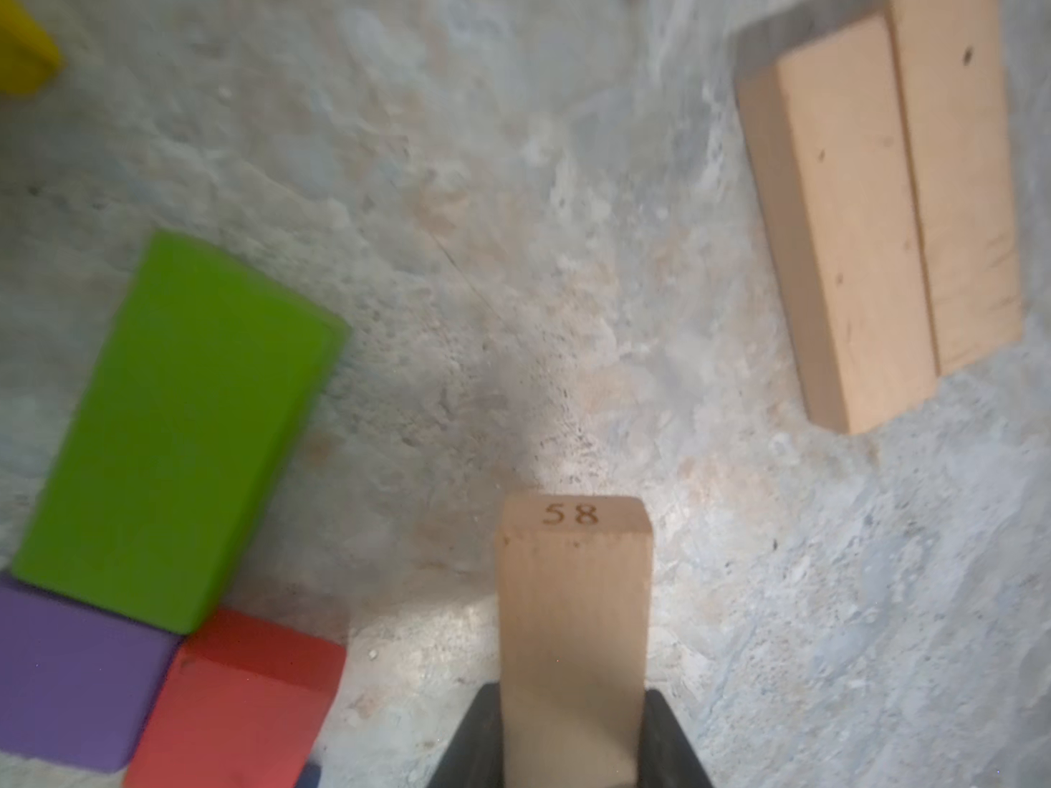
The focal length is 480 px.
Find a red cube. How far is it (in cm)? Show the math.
Location: (253, 677)
Edge pixels: (161, 688), (310, 749)
Size in pixels = sqrt((310 - 161)^2 + (749 - 688)^2) = 161 px
Physical size ≈ 3.0 cm
Depth = focal length * physical size / size in pixels = 480 * 3.0 / 161 = 8.9 cm
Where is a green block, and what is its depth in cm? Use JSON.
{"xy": [220, 352], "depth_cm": 7.9}
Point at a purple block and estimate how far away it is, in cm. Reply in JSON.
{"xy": [62, 668], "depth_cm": 8.4}
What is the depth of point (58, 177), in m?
0.081
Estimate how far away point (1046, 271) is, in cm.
13.0
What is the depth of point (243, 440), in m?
0.083
